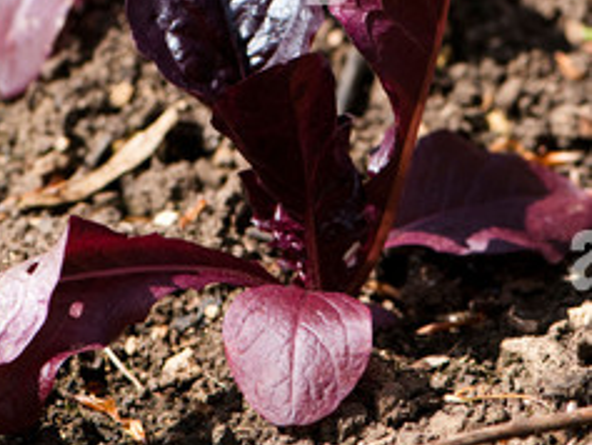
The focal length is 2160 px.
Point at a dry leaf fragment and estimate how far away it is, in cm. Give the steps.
Position in the image: (108, 166)
Edge pixels: (23, 206), (181, 113)
Size in pixels = sqrt((181 - 23)^2 + (206 - 113)^2) = 183 px
Actual size ≈ 3.9 cm
Depth = focal length * actual size / size in pixels = 2160 * 3.9 / 183 = 46.0 cm
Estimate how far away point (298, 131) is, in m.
0.40
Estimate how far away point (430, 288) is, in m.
0.43
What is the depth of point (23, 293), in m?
0.38
